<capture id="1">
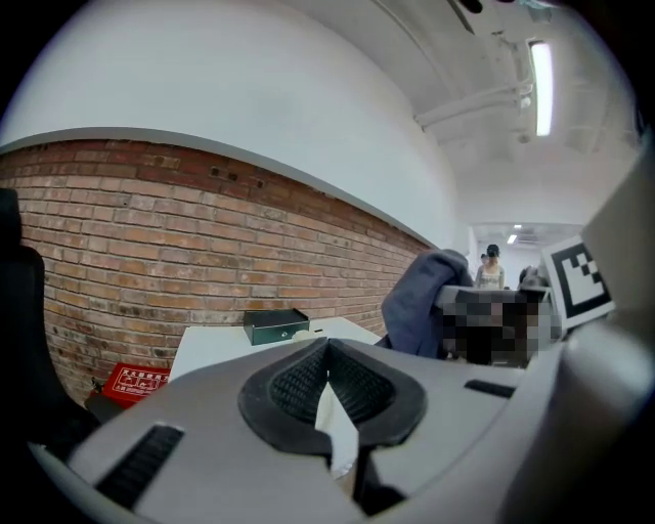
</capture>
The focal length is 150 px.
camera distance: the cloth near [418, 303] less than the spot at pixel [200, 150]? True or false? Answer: True.
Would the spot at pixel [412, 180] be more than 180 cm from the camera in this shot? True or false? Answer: False.
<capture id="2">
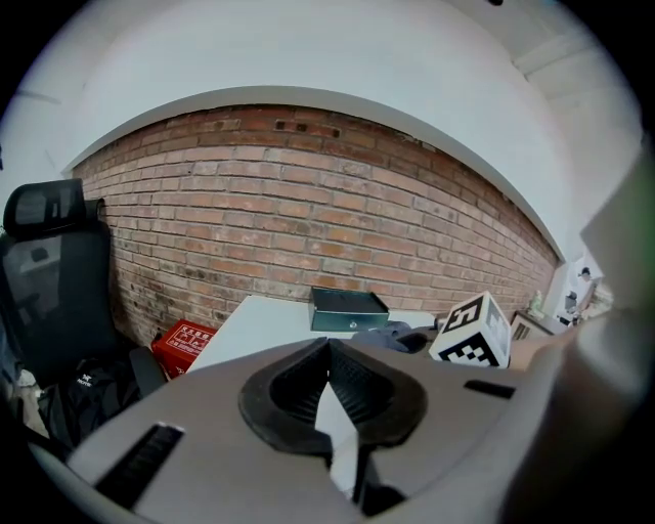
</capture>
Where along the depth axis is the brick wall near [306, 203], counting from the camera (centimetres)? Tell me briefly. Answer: 49.8 cm or so.
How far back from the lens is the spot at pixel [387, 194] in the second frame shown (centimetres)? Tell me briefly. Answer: About 50.8 cm from the camera.
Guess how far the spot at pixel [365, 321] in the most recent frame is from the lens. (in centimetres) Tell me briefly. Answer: Depth: 45.0 cm.
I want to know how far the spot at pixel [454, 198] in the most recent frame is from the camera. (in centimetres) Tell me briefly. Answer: I'd estimate 52.5 cm.
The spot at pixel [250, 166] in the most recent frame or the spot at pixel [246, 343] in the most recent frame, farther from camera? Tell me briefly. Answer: The spot at pixel [250, 166] in the most recent frame is the more distant one.
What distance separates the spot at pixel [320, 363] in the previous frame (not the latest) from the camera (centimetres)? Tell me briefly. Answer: It's roughly 9.3 cm from the lens.
